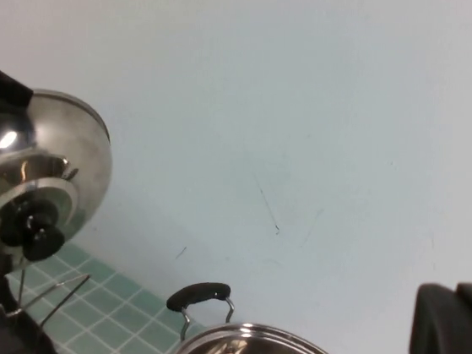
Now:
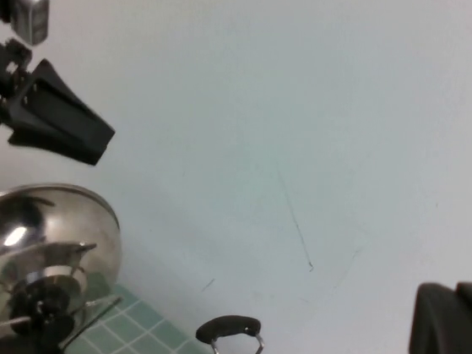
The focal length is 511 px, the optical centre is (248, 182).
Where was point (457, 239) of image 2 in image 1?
[410, 194]
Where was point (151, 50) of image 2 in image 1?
[104, 23]
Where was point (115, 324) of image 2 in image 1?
[93, 297]
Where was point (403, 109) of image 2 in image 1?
[354, 72]
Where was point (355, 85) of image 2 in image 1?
[307, 50]
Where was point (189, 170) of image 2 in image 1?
[153, 142]
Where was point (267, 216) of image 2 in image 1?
[232, 183]
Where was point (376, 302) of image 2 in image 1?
[339, 257]
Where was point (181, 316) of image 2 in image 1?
[159, 283]
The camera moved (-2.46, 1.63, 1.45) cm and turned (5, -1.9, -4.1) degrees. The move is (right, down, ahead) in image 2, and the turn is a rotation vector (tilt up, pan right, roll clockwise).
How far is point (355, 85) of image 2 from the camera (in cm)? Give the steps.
Same point in image 1: (307, 50)
Lens distortion: small
Without the rotation = (307, 50) rotated by (-5, 1.9, 4.1) degrees = (331, 101)
Shift in x = 331 - 355 = -24 px
Pixels from centre = 331 - 248 = 83 px
Depth = (focal length · move right - pixels from centre · move ahead) / shift = (511 · (-2.46) - 83 · 1.45) / (-24) = (-1257.06 - 120.35) / (-24) = -1377.41 / (-24) = 57.4 cm
